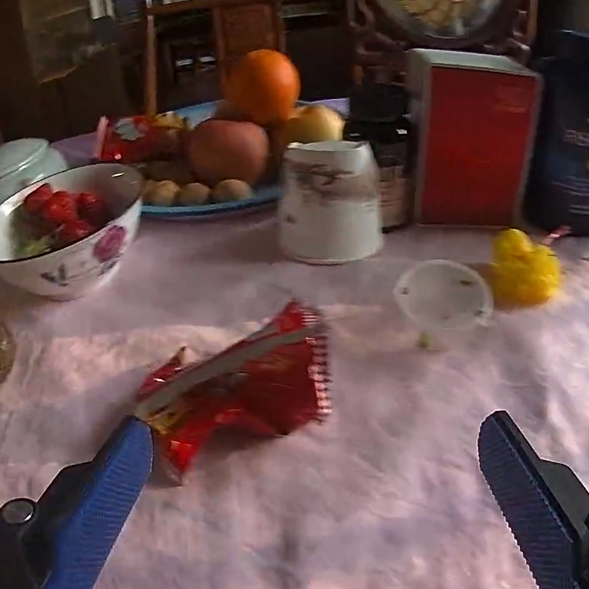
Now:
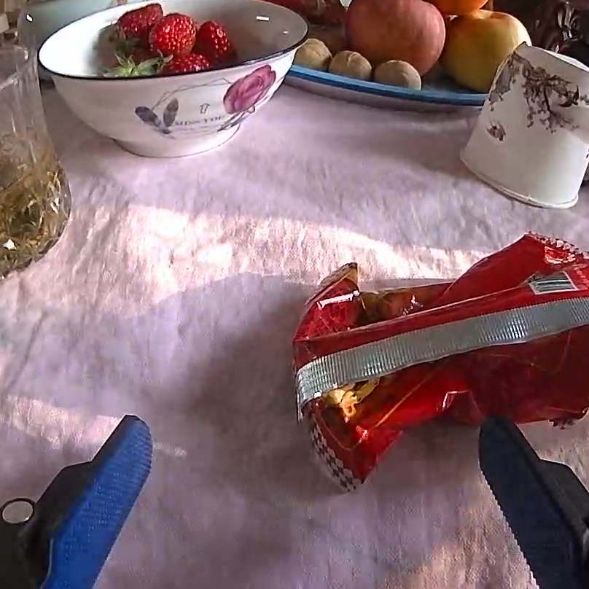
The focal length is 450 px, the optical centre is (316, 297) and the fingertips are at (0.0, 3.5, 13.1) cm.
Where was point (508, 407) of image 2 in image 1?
[278, 415]
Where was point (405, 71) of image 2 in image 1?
[233, 187]
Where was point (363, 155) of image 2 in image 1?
[201, 265]
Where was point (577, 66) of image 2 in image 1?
[328, 149]
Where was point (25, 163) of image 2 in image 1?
out of view
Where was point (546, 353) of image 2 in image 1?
[287, 375]
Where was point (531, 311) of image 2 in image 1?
[243, 352]
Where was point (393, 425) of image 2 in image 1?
[190, 434]
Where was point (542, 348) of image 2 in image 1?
[284, 372]
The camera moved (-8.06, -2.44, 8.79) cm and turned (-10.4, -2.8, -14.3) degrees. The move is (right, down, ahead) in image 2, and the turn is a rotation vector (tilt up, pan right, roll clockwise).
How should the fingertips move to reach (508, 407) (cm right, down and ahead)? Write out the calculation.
In image 1: (278, 415)
Lens distortion: too large to triangulate
Depth: about 12.9 cm
Right of the camera: about 6.0 cm
Down from the camera: about 3.5 cm
Offset = (right, down, depth) - fingertips = (6.0, 3.5, 12.9) - (0.0, 3.5, 13.1) = (6.0, 0.0, -0.2) cm
Between the fingers? no
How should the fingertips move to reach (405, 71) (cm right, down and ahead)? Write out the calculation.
In image 1: (233, 187)
Lens distortion: too large to triangulate
Depth: about 27.6 cm
Right of the camera: about 6.1 cm
Down from the camera: about -15.4 cm
Offset = (right, down, depth) - fingertips = (6.1, -15.4, 27.6) - (0.0, 3.5, 13.1) = (6.1, -18.9, 14.5) cm
Between the fingers? no
